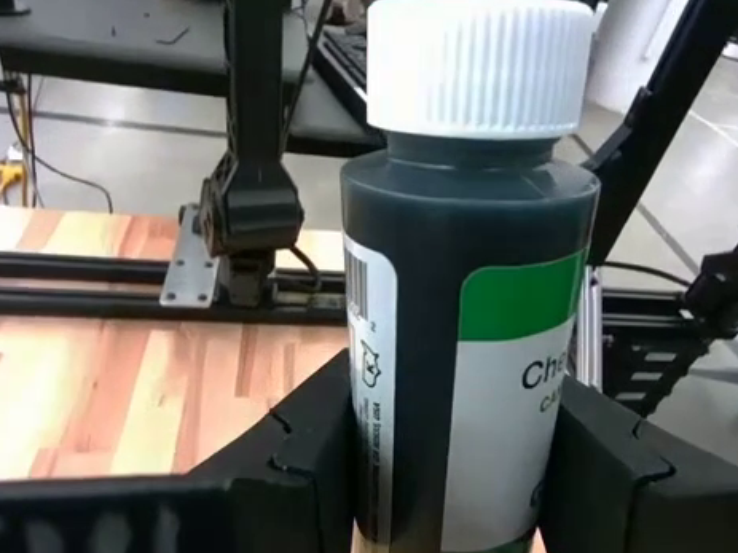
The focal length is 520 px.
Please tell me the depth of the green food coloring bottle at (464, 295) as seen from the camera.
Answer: Looks like 0.06 m.
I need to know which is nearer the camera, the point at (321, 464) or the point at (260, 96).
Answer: The point at (321, 464) is nearer.
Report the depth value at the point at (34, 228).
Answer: Estimated at 0.61 m.
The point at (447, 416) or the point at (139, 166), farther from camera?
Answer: I'd go with the point at (139, 166).
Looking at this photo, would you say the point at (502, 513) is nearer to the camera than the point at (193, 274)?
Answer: yep
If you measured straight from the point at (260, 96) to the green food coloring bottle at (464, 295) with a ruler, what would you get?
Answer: Roughly 0.40 m.
